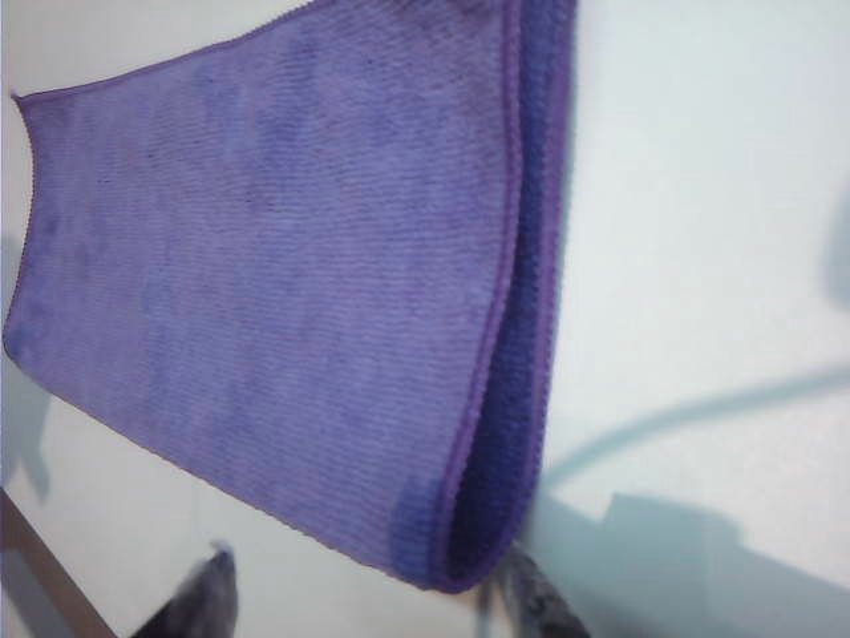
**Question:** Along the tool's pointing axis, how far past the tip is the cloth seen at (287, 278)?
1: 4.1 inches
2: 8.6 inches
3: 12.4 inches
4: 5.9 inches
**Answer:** 1: 4.1 inches

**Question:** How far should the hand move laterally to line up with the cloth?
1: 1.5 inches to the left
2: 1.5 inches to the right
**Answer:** 1: 1.5 inches to the left

